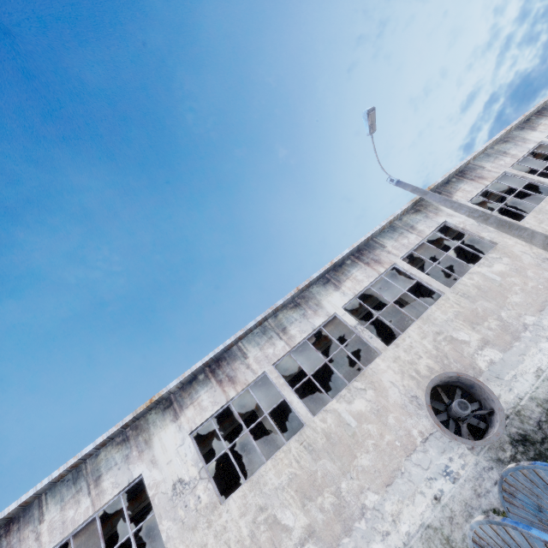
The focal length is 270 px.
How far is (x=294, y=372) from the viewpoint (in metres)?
14.3

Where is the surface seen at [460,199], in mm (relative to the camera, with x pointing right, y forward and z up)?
(10525, 15484, 4186)

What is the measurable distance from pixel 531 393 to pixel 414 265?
8.78 metres

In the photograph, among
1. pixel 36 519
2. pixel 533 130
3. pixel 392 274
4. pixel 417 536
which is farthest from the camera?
pixel 533 130

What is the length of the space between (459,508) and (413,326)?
19.1ft

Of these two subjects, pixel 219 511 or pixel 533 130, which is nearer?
pixel 219 511

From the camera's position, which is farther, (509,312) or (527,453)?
(509,312)

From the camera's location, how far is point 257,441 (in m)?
22.9

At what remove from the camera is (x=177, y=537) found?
28.6ft

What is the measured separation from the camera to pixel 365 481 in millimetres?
8672

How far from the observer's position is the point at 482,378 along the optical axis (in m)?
9.82

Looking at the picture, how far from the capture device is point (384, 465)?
29.0 feet

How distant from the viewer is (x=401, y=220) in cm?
1539

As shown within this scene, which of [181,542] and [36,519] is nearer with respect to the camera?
[181,542]

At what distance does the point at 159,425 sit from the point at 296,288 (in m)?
8.15

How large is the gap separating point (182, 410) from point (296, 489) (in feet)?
17.1

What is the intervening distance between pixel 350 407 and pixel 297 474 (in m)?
2.87

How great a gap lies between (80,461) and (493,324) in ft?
55.8

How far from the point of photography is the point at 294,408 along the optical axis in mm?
10414

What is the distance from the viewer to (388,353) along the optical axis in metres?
11.0

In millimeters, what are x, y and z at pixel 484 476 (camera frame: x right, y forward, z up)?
(6299, 8211, -6068)

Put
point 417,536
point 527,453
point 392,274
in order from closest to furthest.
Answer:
point 417,536 → point 527,453 → point 392,274

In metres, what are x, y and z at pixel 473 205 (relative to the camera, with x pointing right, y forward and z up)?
(10.95, 15.01, 3.73)
